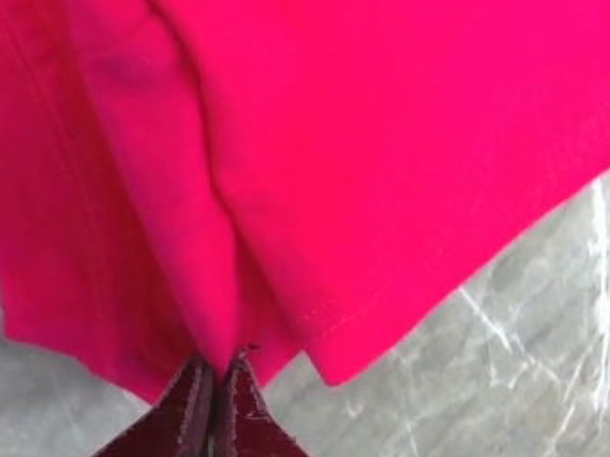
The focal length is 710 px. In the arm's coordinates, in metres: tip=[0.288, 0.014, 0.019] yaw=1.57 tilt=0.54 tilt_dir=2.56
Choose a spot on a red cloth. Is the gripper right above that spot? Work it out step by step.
Red cloth: at (239, 97)
Where the gripper would land: (206, 343)
Error right in the image ≈ 0.005 m
Error up in the image ≈ 0.056 m
Image right, in the arm's axes = (cos(yaw), sin(yaw)) = (cos(1.57), sin(1.57)) = (0.001, 1.000)
Image up, in the arm's axes = (-sin(yaw), cos(yaw)) = (-1.000, 0.001)
Move = error right * image right + error up * image up = 0.005 * (0.001, 1.000) + 0.056 * (-1.000, 0.001) = (-0.056, 0.005) m
Target = tip + move = (0.288, 0.014) + (-0.056, 0.005) = (0.232, 0.019) m
Length of the move = sqrt((-0.056)^2 + 0.005^2) = 0.056 m
Lined up (within 0.02 m)? 0.056 >= 0.02, so no
